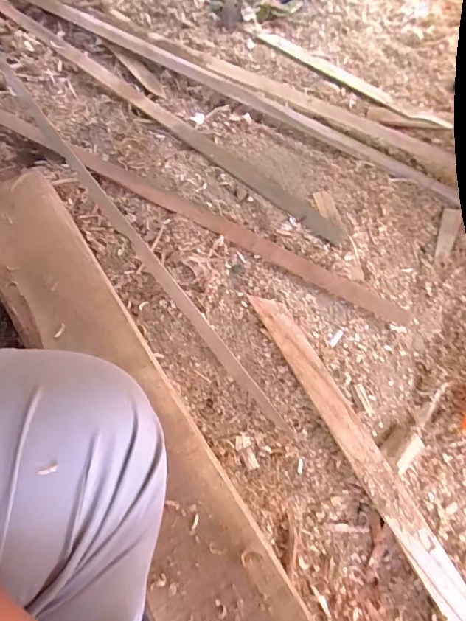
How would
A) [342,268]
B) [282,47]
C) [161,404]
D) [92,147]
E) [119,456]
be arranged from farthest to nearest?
[282,47], [92,147], [342,268], [161,404], [119,456]

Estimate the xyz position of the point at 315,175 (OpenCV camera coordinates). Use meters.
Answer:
(0.123, -0.199, 0.613)

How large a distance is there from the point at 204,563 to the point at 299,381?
213mm

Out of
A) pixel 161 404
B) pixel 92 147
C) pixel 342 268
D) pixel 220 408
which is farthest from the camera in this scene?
pixel 92 147

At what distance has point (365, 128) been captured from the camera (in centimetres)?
62.8

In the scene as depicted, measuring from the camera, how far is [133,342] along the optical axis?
45.3cm

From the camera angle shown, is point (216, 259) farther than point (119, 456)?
Yes

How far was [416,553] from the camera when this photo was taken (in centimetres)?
42.5

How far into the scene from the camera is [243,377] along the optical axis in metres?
0.509

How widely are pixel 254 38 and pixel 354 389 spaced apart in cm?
61.8

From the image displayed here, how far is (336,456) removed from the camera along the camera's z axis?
474mm

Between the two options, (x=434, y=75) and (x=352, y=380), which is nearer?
(x=352, y=380)

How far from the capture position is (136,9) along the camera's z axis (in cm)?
74.2

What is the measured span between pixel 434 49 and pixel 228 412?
66.1 centimetres

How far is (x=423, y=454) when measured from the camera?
18.85 inches

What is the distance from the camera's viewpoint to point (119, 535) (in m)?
0.301

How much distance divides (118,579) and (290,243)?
424mm

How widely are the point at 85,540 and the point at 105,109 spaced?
623mm

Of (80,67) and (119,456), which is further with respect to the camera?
(80,67)

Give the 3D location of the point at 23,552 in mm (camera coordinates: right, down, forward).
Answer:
(-134, 155, 265)

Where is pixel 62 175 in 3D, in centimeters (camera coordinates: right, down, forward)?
(-25.0, -19.7, 60.8)

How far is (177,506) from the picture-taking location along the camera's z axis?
1.294 ft

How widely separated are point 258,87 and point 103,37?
0.952ft
